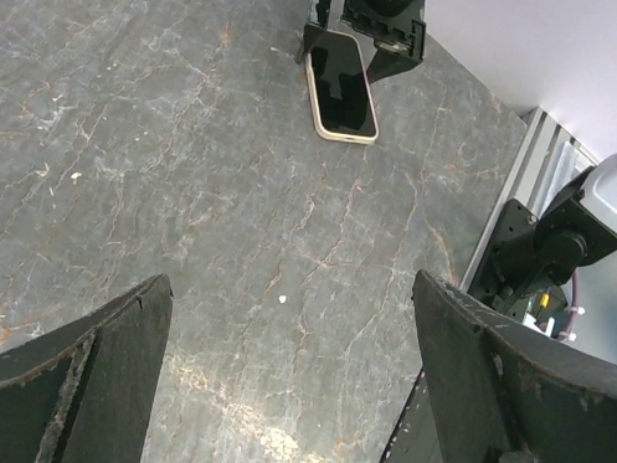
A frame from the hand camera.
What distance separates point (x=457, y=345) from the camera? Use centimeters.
10.9 centimeters
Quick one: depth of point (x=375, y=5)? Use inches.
18.6 inches
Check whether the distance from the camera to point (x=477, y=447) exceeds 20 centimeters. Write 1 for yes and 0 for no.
0
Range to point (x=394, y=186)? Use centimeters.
54.6 centimeters
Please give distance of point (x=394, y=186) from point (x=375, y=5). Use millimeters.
189 millimeters
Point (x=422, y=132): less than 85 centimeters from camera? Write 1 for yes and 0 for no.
1
